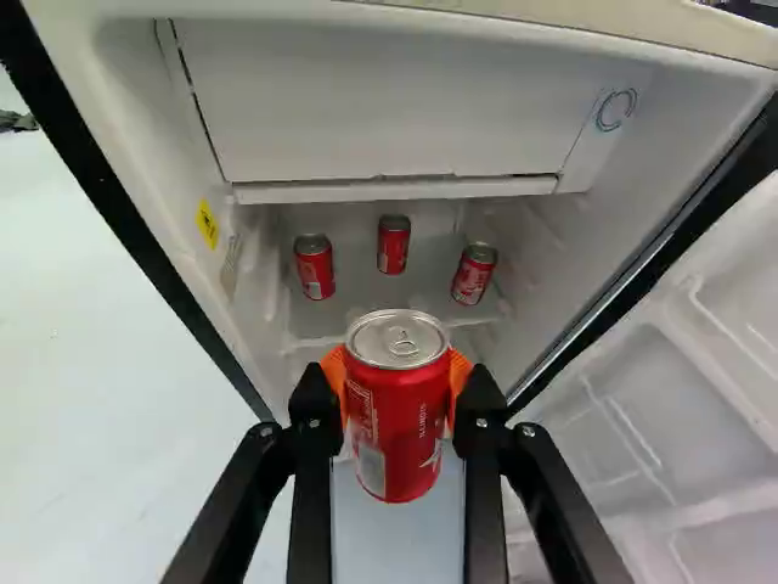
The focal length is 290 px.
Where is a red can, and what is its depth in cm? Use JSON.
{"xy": [479, 256], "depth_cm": 45.6}
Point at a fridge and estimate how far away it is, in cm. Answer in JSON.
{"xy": [592, 139], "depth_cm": 29.0}
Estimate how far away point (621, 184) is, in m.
0.30
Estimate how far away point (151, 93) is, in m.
0.16
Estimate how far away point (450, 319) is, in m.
0.50
